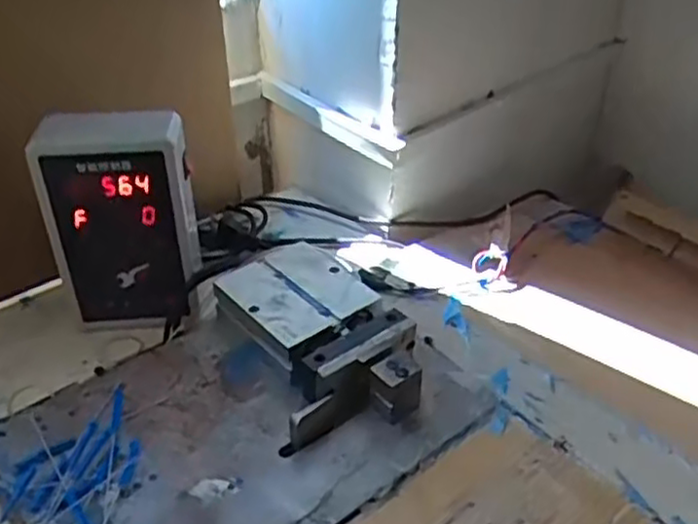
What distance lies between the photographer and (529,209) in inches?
30.34

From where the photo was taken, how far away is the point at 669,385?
662 mm

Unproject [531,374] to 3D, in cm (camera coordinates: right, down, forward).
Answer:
(14.8, 9.1, 57.2)

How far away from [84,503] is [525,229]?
1.551ft

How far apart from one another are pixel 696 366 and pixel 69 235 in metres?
0.543

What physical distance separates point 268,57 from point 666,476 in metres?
0.589

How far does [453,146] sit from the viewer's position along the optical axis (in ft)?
2.908

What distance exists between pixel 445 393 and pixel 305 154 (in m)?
0.366

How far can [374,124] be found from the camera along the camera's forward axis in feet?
2.338

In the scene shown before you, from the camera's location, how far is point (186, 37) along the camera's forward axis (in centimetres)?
69.7

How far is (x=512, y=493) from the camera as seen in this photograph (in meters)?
0.484

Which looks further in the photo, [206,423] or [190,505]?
[206,423]

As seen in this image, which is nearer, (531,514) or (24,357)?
(531,514)

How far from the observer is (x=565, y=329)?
668 millimetres

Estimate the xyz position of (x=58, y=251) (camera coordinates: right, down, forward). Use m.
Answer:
(-0.235, -0.008, 0.588)

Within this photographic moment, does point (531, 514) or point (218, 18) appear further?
point (218, 18)

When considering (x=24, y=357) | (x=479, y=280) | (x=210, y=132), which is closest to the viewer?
(x=24, y=357)

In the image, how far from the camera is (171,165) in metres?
0.557

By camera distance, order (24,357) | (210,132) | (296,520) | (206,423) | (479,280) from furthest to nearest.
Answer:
(210,132) → (479,280) → (24,357) → (206,423) → (296,520)

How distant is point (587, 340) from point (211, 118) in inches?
17.41

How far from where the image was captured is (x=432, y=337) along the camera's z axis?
0.607m

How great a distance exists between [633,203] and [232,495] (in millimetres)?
518

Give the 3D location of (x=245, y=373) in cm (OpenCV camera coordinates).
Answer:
(-8.2, 8.8, 56.9)
